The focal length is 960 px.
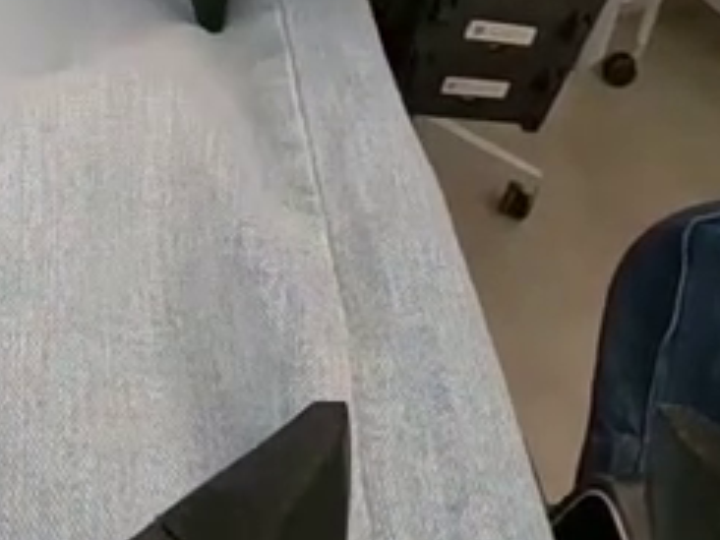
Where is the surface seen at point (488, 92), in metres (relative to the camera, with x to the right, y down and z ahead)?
(0.085, -0.117, 0.633)

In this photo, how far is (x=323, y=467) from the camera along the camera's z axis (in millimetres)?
87

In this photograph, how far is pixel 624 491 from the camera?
0.179m

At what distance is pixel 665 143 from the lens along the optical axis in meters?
1.887

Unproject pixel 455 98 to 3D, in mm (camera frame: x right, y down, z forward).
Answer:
(64, -113, 632)

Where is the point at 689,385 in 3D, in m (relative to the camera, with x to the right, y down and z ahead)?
(0.141, 0.049, 0.406)

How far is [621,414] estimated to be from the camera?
1.344ft

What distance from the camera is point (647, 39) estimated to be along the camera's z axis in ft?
6.945

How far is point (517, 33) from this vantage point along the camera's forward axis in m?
0.596

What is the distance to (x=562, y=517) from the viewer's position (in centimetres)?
18.9

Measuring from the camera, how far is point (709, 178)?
6.074 feet

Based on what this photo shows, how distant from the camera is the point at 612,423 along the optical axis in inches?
16.13
